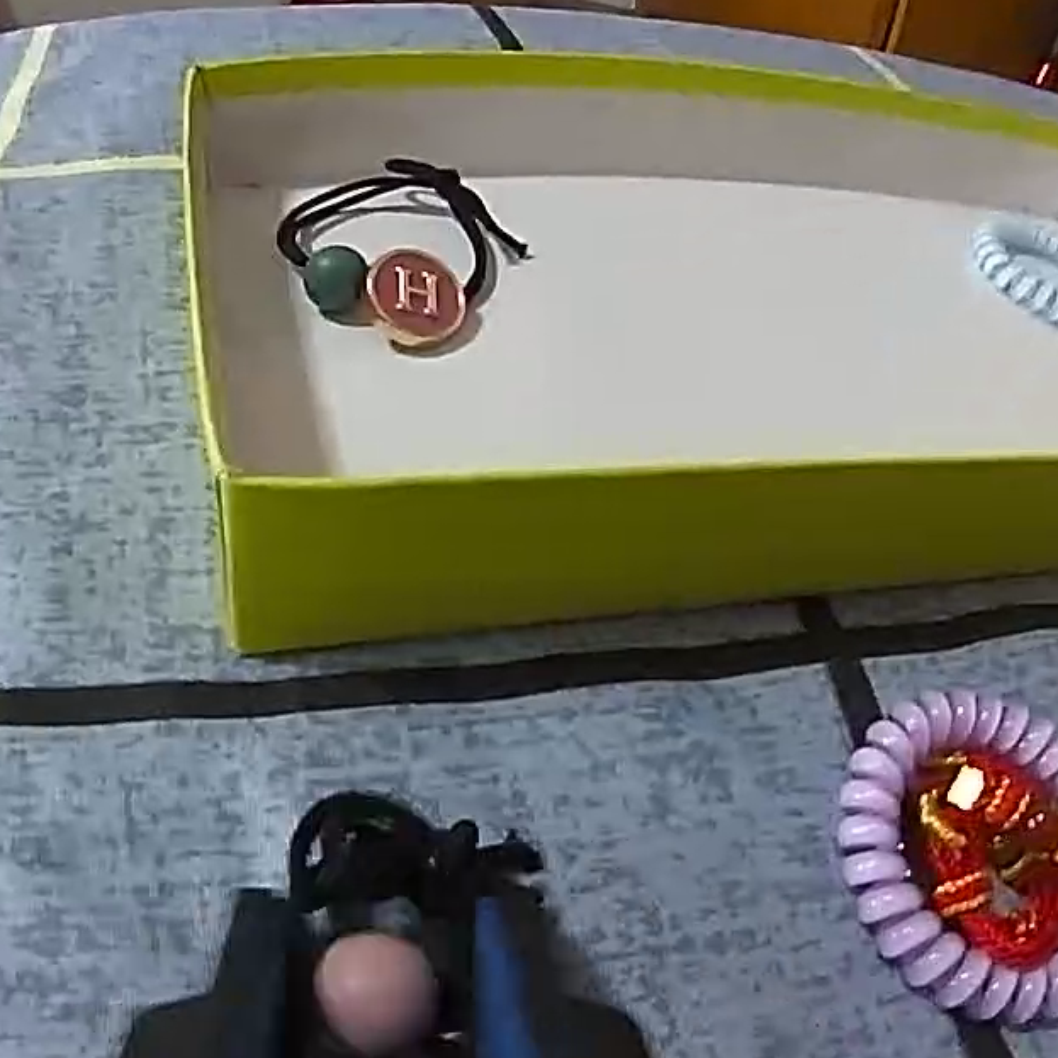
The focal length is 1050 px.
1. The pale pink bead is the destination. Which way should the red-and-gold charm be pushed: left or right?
left
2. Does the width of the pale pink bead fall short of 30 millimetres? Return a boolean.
True
